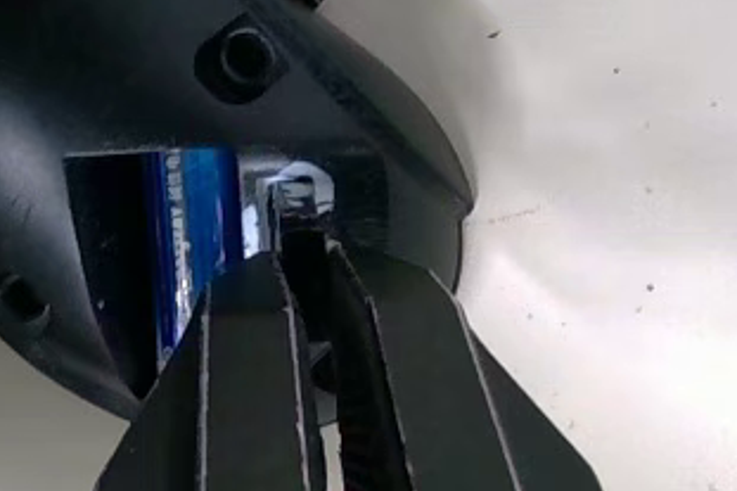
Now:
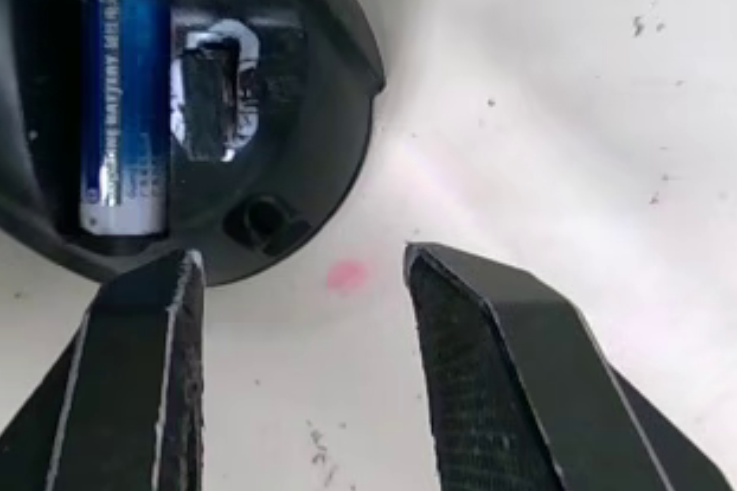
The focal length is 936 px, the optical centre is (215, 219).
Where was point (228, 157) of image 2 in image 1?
moved
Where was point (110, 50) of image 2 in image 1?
[175, 206]
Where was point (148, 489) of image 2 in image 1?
on the gripper
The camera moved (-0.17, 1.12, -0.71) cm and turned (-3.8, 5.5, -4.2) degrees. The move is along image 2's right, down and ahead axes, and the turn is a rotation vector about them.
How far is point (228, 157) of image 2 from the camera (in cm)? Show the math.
Same point in image 1: it moved, so can't triangulate
Depth by eye ≈ 12.5 cm
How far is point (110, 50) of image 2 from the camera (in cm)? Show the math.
Same point in image 1: (175, 206)
Lens distortion: small
Without the rotation = (175, 206) rotated by (3.8, -5.5, 4.2) degrees = (87, 137)
Shift in y = 137 − 50 = 87 px
Pixels from centre = 137 − 219 = -82 px
Depth = (focal length × move down − pixels from centre × move ahead) ÷ shift = (936 × 1.12 − (-82) × (-0.71)) ÷ 87 = (1048.32 − 58.22) ÷ 87 = 990.1 ÷ 87 = 11.4 cm
